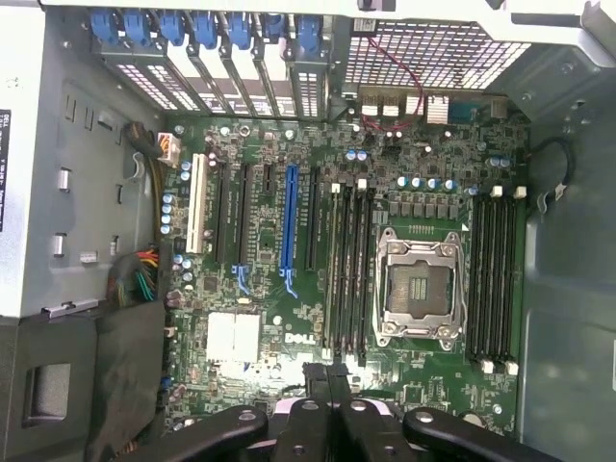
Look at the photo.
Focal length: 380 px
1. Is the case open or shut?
The case is open.
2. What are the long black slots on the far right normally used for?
They hold memory modules.
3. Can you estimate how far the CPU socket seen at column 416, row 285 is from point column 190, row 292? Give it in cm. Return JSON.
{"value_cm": 19.9}
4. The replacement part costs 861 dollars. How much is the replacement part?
861 dollars
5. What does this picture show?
A black gripper reaches over a green Dell motherboard mounted inside a metal computer case.
